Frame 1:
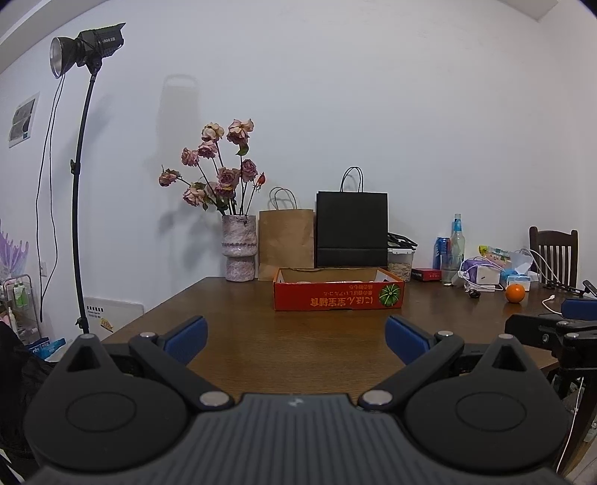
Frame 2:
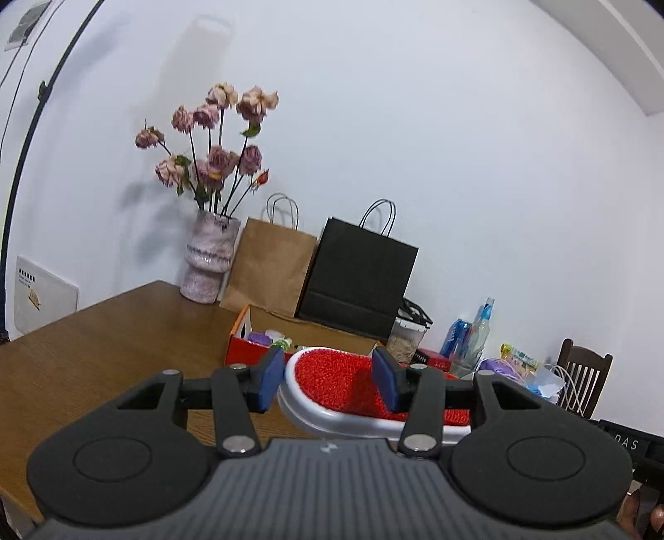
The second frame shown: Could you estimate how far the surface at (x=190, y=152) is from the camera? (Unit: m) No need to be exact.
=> around 0.82 m
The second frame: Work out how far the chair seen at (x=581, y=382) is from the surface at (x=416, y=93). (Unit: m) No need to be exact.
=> around 1.34 m
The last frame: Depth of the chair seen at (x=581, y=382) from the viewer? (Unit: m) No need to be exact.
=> around 0.96 m
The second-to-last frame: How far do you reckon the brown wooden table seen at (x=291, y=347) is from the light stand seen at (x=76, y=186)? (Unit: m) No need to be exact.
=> around 0.92 m
